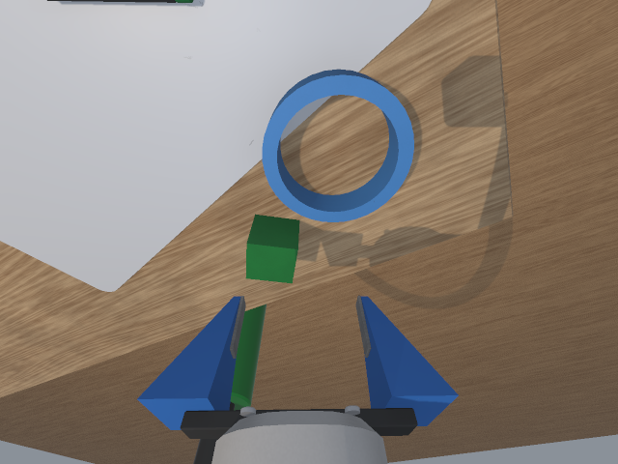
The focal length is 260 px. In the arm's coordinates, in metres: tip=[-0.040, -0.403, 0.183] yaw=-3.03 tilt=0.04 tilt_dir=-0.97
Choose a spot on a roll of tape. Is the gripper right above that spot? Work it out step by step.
Roll of tape: at (366, 192)
Spot straight below the gripper: (303, 209)
Error right in the image ≈ 0.046 m
Error up in the image ≈ 0.024 m
Image right, in the arm's axes = (cos(yaw), sin(yaw)) = (cos(-3.03), sin(-3.03)) = (-0.994, -0.111)
Image up, in the arm's axes = (-sin(yaw), cos(yaw)) = (0.111, -0.994)
Move = error right * image right + error up * image up = 0.046 * (-0.994, -0.111) + 0.024 * (0.111, -0.994) = (-0.043, -0.029) m
Target = tip + move = (-0.040, -0.403) + (-0.043, -0.029) = (-0.083, -0.432) m
Distance to move = sqrt((-0.043)^2 + (-0.029)^2) = 0.052 m
Lined up (within 0.02 m)? 0.052 >= 0.02, so no
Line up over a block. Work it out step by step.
Block: at (272, 248)
Spot straight below the gripper: (303, 209)
Error right in the image ≈ -0.022 m
Error up in the image ≈ -0.011 m
Image right, in the arm's axes = (cos(yaw), sin(yaw)) = (cos(-3.03), sin(-3.03)) = (-0.994, -0.111)
Image up, in the arm's axes = (-sin(yaw), cos(yaw)) = (0.111, -0.994)
Move = error right * image right + error up * image up = -0.022 * (-0.994, -0.111) + (-0.011) * (0.111, -0.994) = (0.021, 0.013) m
Target = tip + move = (-0.040, -0.403) + (0.021, 0.013) = (-0.019, -0.390) m
Distance to move = sqrt(0.021^2 + 0.013^2) = 0.025 m
Lined up already (within 0.02 m)? 0.025 >= 0.02, so no
